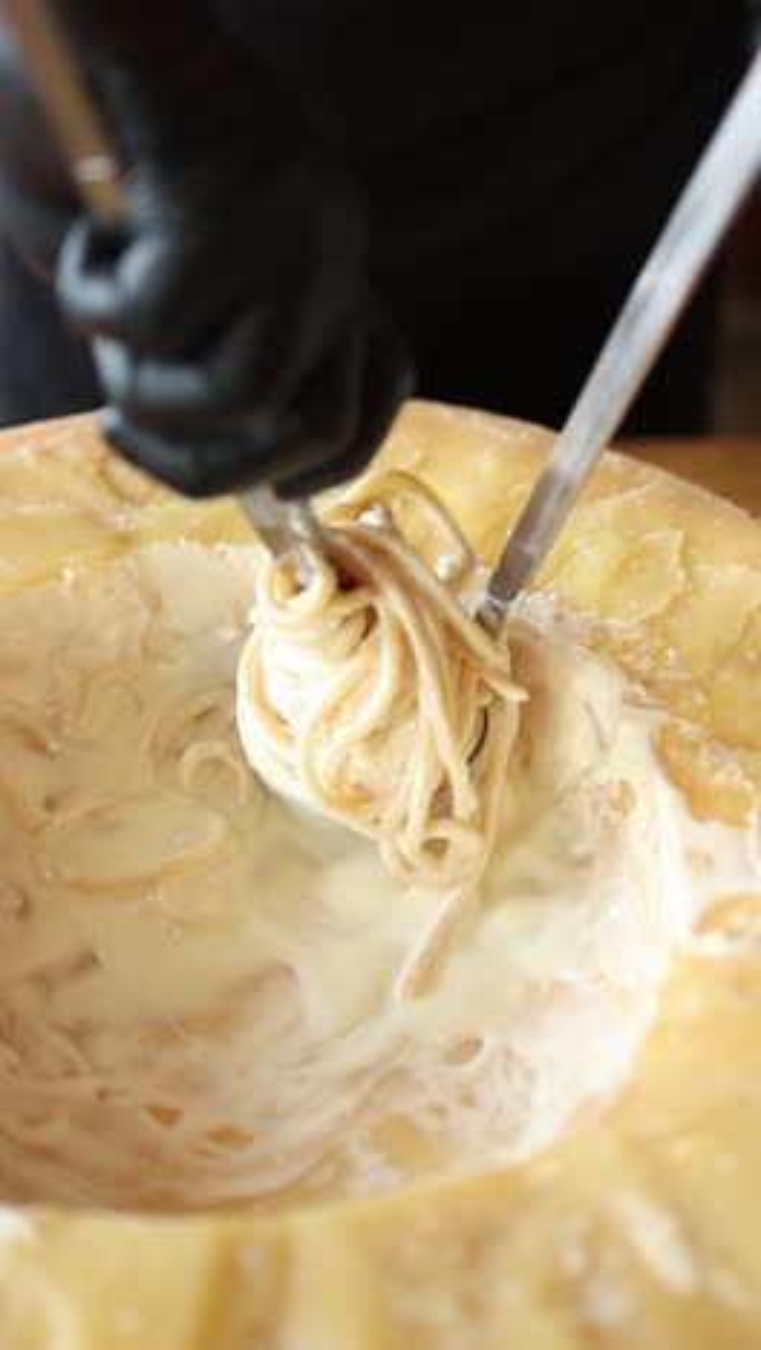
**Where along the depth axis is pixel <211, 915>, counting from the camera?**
Roughly 71.6 cm from the viewpoint.

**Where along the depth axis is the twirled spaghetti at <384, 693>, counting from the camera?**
Roughly 68.6 cm from the viewpoint.

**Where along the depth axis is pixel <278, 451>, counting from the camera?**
Roughly 56.8 cm from the viewpoint.

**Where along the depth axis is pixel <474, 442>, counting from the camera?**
Roughly 78.9 cm from the viewpoint.

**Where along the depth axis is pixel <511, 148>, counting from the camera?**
Roughly 90.5 cm from the viewpoint.

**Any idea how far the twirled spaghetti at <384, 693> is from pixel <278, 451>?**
~13.2 cm

